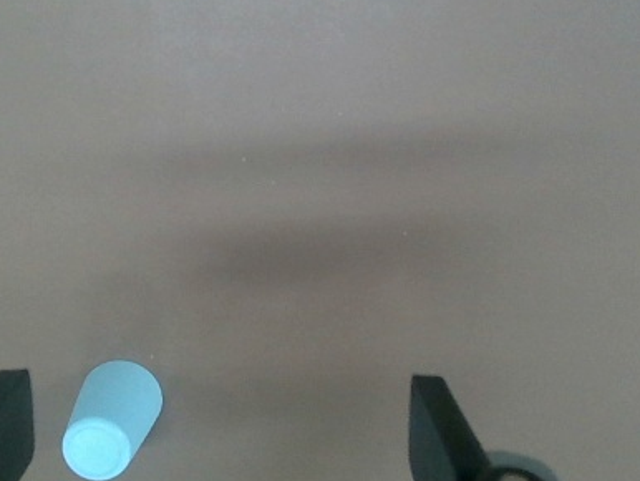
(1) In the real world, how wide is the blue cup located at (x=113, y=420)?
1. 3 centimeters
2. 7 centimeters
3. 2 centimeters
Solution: 2
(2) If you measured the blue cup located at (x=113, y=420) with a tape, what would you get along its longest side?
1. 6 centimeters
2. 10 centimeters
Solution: 2
